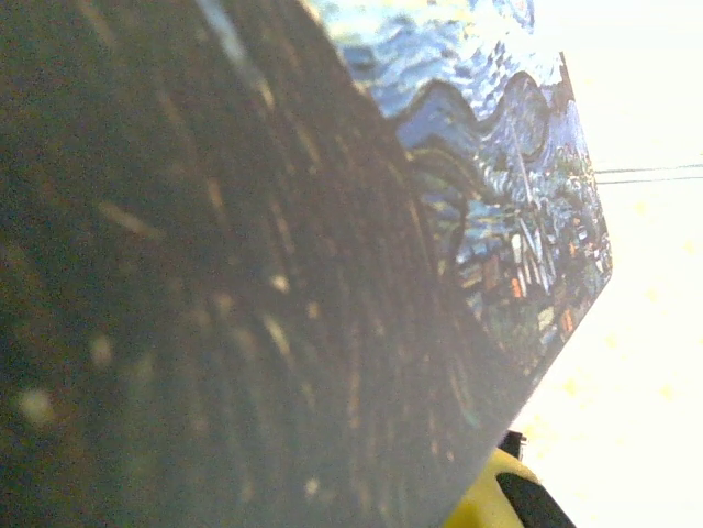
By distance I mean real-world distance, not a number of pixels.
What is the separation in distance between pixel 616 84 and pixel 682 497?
0.55 meters

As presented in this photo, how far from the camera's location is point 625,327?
64.4 centimetres

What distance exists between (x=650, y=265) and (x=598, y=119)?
0.24m

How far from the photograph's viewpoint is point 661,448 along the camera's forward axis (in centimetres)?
58.8

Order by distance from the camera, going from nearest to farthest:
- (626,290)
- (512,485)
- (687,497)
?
(512,485), (687,497), (626,290)

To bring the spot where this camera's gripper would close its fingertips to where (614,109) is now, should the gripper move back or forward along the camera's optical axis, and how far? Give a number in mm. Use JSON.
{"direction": "forward", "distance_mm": 487}

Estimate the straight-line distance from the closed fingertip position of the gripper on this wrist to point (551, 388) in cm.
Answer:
64.8

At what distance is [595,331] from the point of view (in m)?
0.65

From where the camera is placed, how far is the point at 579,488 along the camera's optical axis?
59.7 centimetres

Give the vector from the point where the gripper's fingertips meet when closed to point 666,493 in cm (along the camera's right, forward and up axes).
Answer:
(42.6, 47.9, -27.0)

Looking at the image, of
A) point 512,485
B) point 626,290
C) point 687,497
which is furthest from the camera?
point 626,290

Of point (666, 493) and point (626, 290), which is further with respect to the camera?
point (626, 290)

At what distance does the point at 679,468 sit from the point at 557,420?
0.507 feet

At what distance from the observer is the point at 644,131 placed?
0.62 meters

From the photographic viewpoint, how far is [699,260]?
0.64 metres

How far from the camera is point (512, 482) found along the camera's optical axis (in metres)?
0.06

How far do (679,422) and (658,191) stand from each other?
350mm

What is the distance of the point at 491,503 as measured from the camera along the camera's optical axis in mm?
56

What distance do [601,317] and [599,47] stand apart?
0.38 metres

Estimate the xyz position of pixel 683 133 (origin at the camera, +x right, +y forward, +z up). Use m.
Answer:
(0.487, 0.617, 0.189)

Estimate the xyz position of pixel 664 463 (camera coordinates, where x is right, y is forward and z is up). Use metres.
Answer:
(0.432, 0.582, -0.270)

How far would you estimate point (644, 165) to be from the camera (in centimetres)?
67.7

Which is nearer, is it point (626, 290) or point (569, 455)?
point (569, 455)

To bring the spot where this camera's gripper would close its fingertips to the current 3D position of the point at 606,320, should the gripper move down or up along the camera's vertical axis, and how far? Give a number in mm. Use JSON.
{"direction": "down", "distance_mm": 50}

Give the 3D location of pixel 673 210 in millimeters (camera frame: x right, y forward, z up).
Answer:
(515, 672, 85)

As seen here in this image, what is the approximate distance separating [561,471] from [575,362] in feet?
0.51

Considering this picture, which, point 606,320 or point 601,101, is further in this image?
point 606,320
